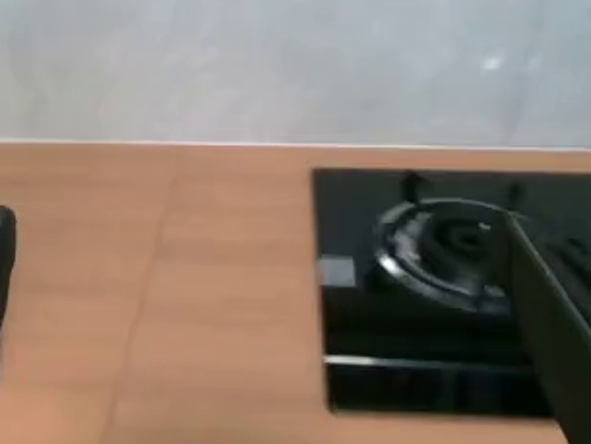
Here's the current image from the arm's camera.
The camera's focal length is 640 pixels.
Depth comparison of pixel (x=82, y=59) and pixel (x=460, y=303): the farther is pixel (x=82, y=59).
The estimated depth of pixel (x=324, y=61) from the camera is 0.896m.
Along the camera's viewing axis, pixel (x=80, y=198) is 0.816m out.
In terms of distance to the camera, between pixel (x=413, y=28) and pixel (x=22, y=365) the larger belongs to pixel (x=413, y=28).
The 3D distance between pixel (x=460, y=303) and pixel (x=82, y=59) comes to 0.603m.
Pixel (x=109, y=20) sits 0.851m from the camera.
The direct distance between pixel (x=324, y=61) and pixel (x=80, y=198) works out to 0.383m.
